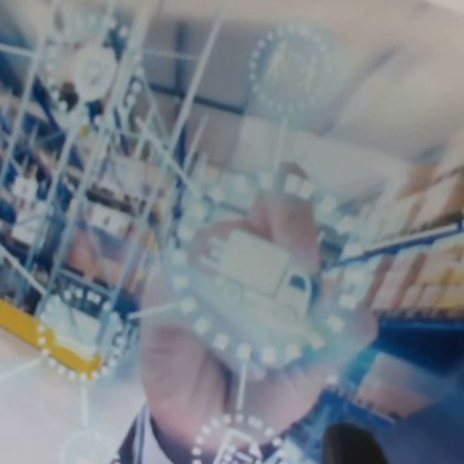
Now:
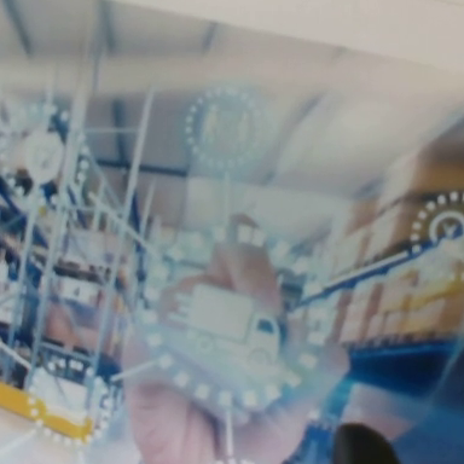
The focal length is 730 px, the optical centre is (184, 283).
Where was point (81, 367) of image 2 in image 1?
[98, 300]
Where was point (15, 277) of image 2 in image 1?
[43, 196]
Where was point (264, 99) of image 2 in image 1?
[336, 47]
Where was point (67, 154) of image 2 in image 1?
[119, 73]
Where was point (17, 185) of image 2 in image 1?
[61, 99]
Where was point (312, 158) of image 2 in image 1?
[376, 115]
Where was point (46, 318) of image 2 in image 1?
[70, 244]
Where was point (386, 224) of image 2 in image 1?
[440, 193]
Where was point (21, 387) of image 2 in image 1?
[32, 312]
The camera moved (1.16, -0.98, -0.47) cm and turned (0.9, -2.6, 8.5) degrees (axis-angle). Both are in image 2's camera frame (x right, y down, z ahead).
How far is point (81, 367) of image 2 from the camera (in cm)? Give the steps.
Match in image 1: (98, 300)
Lens distortion: small
Corrected for the turn = (98, 300) rotated by (-0.9, 2.6, -8.5) degrees = (136, 321)
Parallax in x = 136 - 81 = 55 px
Pixels from centre = 136 - 184 = -48 px
Depth = (focal length * move right - pixels from centre * move ahead) / parallax = (730 * 1.16 - (-48) * (-0.47)) / 55 = (846.8 - 22.56) / 55 = 824.24 / 55 = 15.0 cm
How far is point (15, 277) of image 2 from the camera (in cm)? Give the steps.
Match in image 1: (43, 196)
Lens distortion: small
Corrected for the turn = (43, 196) rotated by (-0.9, 2.6, -8.5) degrees = (67, 227)
Parallax in x = 67 - 15 = 52 px
Pixels from centre = 67 - 184 = -117 px
Depth = (focal length * move right - pixels from centre * move ahead) / parallax = (730 * 1.16 - (-117) * (-0.47)) / 52 = (846.8 - 54.99) / 52 = 791.81 / 52 = 15.2 cm
